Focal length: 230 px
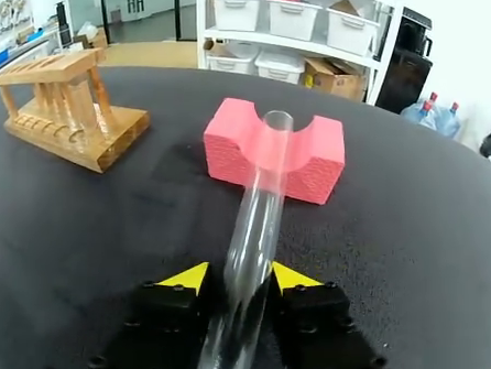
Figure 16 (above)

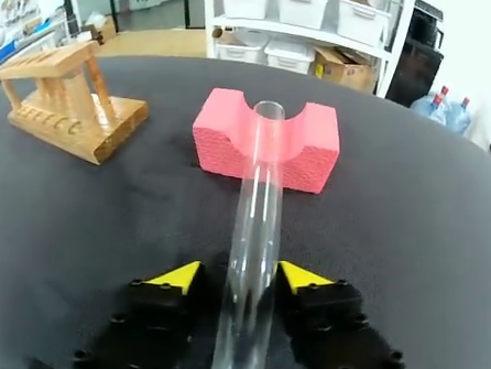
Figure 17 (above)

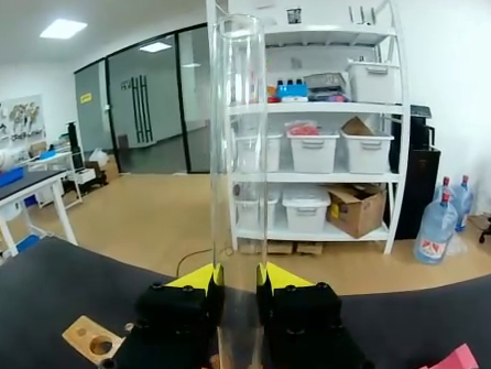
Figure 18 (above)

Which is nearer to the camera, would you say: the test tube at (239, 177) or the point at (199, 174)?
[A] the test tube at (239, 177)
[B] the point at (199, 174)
A
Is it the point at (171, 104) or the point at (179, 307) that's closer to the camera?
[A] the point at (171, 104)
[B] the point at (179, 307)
B
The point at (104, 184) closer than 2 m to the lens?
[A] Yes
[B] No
B
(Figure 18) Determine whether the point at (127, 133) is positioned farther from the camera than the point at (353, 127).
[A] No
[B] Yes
B
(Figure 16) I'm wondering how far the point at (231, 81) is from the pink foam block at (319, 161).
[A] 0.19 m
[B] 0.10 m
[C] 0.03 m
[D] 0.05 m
A
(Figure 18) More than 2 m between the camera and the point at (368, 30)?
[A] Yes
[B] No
B
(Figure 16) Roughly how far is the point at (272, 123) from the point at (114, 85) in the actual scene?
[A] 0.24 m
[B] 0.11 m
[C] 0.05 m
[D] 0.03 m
A
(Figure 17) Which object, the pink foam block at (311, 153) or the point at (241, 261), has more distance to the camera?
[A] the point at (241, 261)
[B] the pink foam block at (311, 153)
B
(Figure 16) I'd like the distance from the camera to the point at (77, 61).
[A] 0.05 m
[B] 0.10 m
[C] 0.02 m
B
